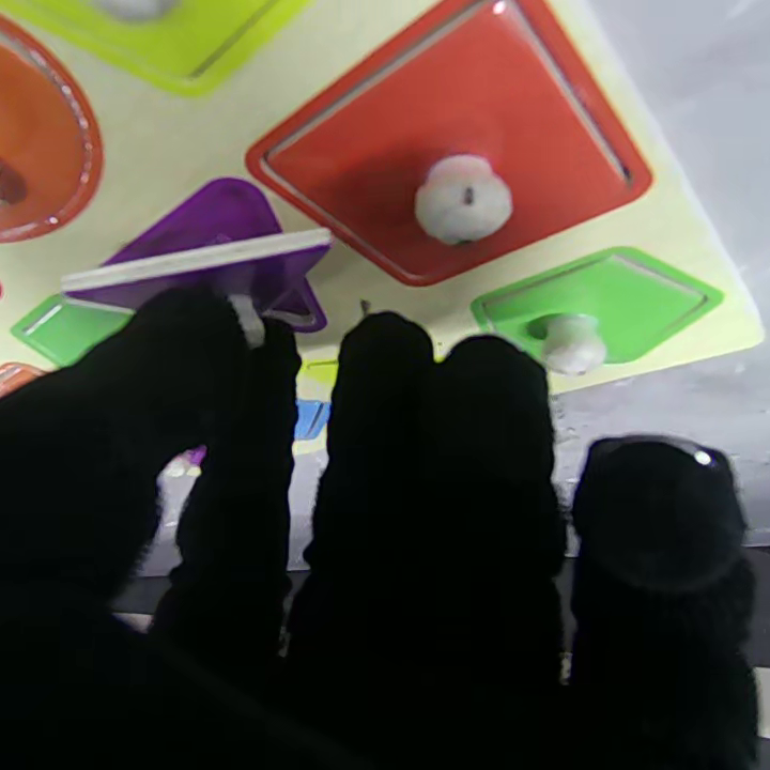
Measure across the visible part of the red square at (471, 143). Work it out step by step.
Physical span ≈ 4.6 cm
Edges: (335, 233), (586, 69)
Span in pixels = sqrt((586 - 335)^2 + (233 - 69)^2) = 300 px
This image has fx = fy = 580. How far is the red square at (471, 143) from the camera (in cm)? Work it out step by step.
Distance = focal length * physical span / span in pixels = 580 * 4.6 / 300 = 8.9 cm
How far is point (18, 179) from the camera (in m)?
0.10
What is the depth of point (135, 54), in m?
0.08
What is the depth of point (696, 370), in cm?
16.1
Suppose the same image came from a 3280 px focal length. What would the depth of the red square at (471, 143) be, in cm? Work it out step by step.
Distance = focal length * physical span / span in pixels = 3280 * 4.6 / 300 = 50.3 cm
